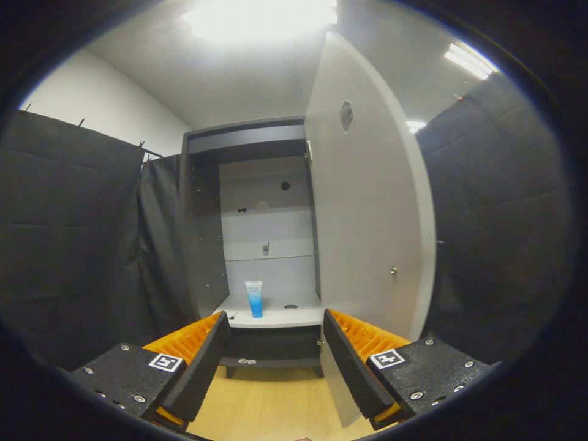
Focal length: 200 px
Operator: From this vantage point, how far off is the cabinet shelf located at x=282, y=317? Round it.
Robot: 51 centimetres
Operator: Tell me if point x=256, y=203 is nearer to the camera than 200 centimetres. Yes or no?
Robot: Yes
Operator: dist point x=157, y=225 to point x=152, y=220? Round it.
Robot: 4 centimetres
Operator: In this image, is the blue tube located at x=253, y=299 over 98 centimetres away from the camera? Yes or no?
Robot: No
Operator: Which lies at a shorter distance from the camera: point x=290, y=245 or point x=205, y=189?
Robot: Point x=205, y=189
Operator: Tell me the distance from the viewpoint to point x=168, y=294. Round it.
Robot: 89 centimetres
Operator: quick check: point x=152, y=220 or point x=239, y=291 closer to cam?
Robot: Point x=239, y=291
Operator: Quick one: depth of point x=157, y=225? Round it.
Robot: 95 centimetres
